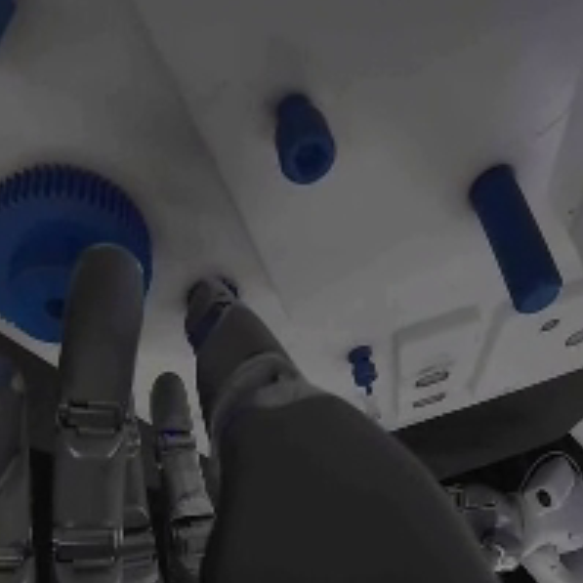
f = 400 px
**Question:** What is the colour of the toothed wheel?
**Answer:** Blue.

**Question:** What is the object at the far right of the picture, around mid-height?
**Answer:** It is a plain cylindrical peg.

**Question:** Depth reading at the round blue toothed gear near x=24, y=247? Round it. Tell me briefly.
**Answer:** The camera is 0.10 m from the round blue toothed gear near x=24, y=247.

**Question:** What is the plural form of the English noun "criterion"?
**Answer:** Criteria.

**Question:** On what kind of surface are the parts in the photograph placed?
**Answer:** The parts are placed on a smooth, pale, flat surface.

